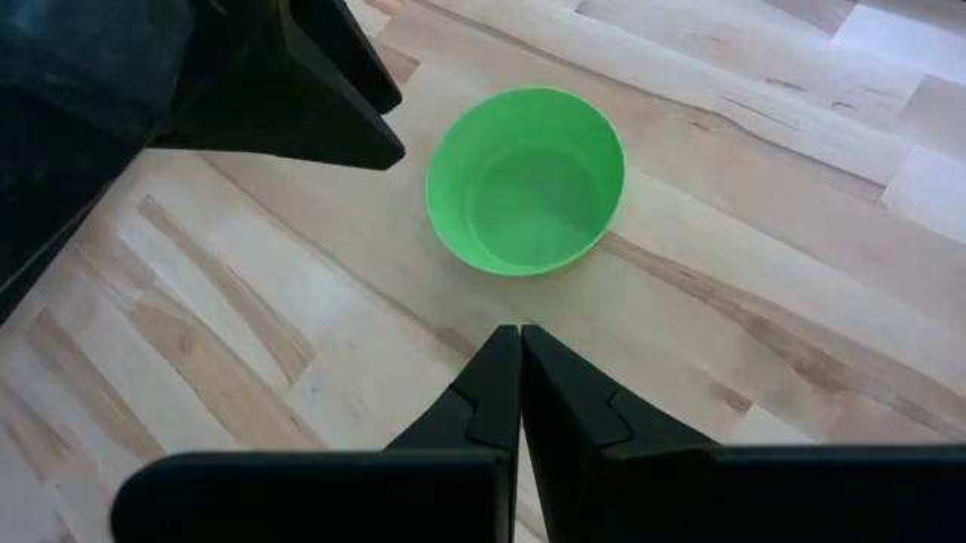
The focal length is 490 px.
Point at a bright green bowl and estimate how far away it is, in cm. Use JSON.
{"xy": [524, 178], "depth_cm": 33.6}
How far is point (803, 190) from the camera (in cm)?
28.8
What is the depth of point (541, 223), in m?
0.325
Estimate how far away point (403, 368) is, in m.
0.325
